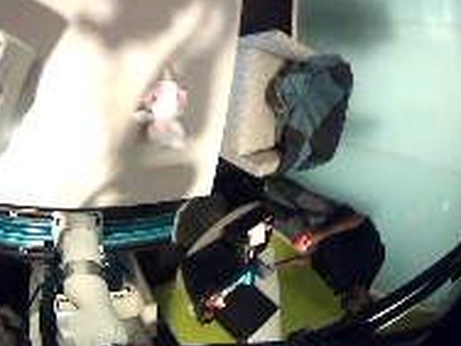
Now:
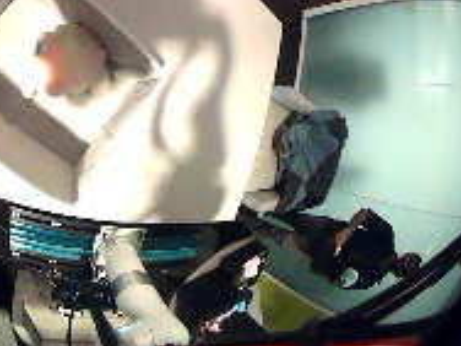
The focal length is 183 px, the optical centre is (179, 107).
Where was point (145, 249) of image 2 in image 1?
[108, 232]
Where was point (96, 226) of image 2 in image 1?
[47, 213]
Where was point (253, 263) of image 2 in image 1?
[259, 230]
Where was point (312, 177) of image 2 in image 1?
[317, 132]
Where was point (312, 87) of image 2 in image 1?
[310, 30]
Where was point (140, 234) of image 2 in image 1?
[97, 218]
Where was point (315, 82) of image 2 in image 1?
[313, 24]
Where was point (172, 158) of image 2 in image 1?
[103, 132]
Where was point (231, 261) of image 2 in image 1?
[234, 229]
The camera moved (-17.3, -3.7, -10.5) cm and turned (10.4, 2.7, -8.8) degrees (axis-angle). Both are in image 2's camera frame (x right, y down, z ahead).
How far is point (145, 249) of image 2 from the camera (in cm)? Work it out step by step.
Same point in image 1: (108, 232)
Lens distortion: too large to triangulate
Depth ≈ 46.6 cm
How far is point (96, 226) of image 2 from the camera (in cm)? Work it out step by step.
Same point in image 1: (47, 213)
Lens distortion: too large to triangulate
Depth ≈ 39.8 cm
